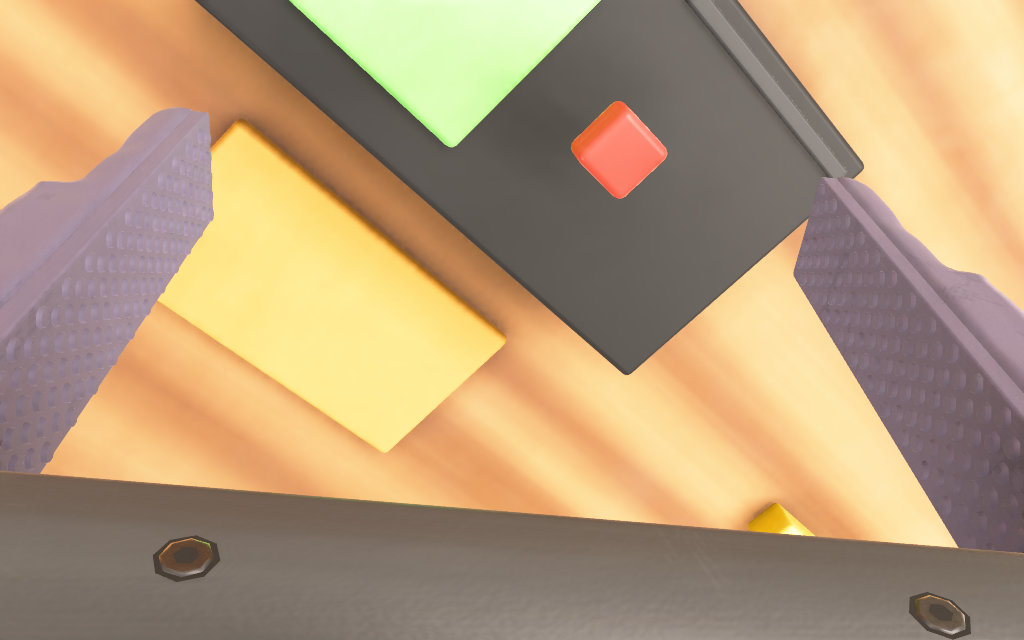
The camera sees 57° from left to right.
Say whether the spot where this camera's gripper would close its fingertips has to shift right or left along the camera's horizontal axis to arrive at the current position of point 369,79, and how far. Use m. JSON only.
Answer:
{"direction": "left", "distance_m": 0.034}

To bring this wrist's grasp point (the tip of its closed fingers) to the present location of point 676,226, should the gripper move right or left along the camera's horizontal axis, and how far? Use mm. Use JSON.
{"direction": "right", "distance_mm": 44}

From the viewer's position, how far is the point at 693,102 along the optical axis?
0.244m

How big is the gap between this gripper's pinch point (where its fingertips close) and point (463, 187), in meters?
0.039

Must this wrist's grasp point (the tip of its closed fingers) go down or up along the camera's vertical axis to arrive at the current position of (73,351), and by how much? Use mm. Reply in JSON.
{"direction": "down", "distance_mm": 31}

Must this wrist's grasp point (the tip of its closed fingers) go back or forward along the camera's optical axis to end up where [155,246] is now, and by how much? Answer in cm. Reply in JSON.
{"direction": "back", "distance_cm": 3.7}

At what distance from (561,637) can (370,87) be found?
0.589 feet

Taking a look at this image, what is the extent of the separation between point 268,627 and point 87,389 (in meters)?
0.091

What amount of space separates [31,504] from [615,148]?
0.159 metres

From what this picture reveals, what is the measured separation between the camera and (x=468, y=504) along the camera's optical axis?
0.353 meters

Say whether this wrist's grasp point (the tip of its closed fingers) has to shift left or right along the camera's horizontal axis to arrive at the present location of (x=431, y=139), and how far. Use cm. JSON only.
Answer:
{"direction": "left", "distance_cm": 2.0}

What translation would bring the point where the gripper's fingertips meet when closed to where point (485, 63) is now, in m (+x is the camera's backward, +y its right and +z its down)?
(-0.018, -0.007, -0.034)

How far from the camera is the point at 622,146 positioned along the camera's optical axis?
212 mm

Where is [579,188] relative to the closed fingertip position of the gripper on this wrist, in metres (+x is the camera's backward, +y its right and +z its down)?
(-0.043, 0.017, -0.008)

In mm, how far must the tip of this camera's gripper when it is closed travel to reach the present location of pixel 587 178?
47

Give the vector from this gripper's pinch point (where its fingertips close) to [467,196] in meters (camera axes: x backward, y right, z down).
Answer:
(-0.038, -0.012, -0.005)

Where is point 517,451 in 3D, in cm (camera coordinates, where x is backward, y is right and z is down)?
(-34.5, 0.2, 4.8)

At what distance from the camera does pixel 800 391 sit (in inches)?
14.04

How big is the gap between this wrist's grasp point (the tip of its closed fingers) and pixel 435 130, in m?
0.036

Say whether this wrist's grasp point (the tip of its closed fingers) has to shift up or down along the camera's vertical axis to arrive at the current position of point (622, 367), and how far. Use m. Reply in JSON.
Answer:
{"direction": "down", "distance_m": 0.041}
